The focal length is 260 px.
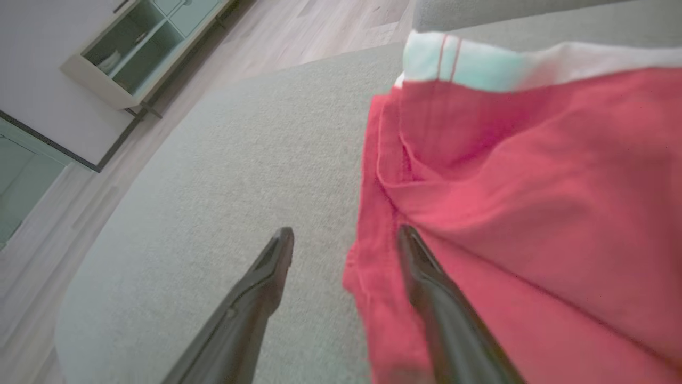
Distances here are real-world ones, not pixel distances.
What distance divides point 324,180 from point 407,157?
9.8 centimetres

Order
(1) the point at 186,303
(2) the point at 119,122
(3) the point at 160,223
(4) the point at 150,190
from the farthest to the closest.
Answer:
(2) the point at 119,122, (4) the point at 150,190, (3) the point at 160,223, (1) the point at 186,303

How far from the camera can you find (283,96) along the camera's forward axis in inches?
12.30

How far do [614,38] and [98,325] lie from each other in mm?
514

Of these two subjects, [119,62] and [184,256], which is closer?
[184,256]

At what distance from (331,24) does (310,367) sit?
1.51 m

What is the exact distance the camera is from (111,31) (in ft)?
4.90

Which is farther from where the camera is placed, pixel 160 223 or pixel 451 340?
pixel 160 223

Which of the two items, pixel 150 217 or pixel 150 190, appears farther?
pixel 150 190

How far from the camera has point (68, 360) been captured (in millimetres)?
289

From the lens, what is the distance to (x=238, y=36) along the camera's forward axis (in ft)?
6.07

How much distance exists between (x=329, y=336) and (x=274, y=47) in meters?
1.66

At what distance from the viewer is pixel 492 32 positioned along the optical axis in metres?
0.22

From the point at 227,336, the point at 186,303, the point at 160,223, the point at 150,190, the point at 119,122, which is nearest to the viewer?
the point at 227,336

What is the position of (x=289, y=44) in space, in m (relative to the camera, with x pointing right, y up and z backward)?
(-0.277, 0.894, -1.371)

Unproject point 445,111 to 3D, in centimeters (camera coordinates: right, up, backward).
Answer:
(3.9, 3.8, -9.8)

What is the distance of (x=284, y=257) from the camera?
0.09m

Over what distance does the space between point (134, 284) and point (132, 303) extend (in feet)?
0.07

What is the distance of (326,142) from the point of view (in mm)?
225

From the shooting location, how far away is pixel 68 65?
4.572ft

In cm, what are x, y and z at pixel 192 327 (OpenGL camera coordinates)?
(-11.5, -8.7, -19.9)

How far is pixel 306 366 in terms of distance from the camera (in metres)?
0.14

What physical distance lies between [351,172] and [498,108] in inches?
4.30
